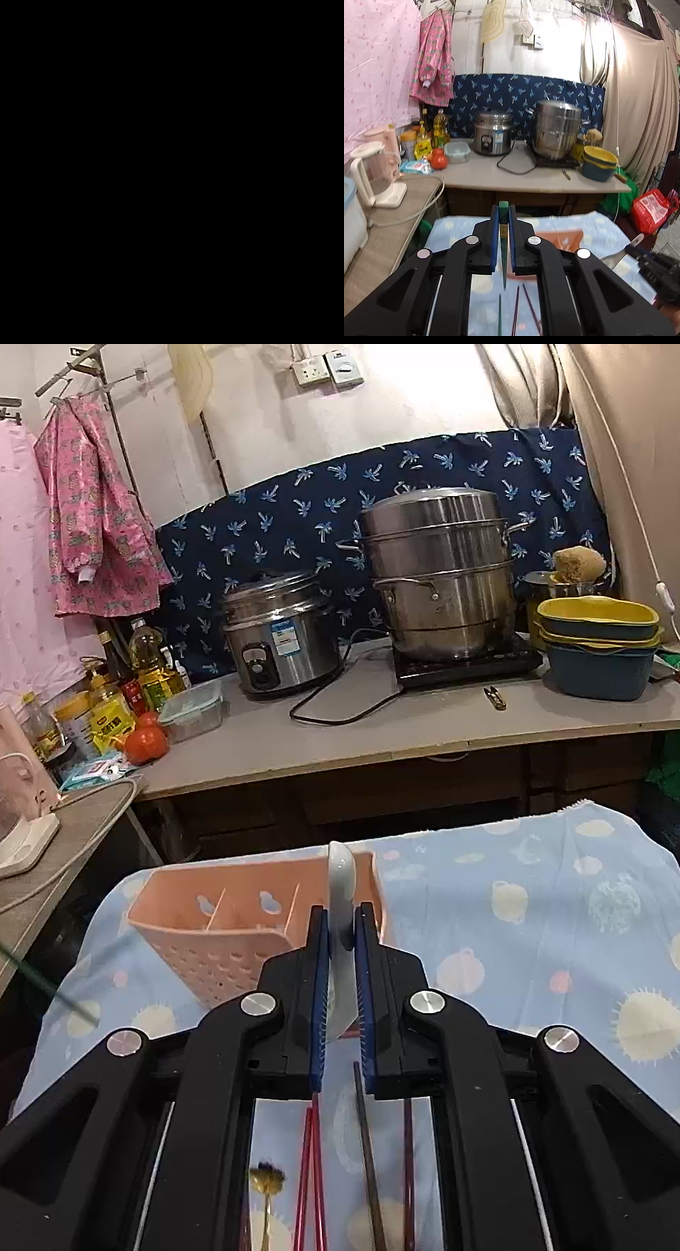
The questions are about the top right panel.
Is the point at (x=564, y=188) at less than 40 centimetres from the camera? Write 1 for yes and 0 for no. 0
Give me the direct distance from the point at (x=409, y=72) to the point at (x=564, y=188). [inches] 45.9 inches
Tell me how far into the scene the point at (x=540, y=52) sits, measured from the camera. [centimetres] 101.1 centimetres
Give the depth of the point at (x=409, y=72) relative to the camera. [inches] 29.3 inches
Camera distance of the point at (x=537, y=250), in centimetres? 6.5 centimetres
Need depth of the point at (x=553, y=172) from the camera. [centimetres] 87.6 centimetres
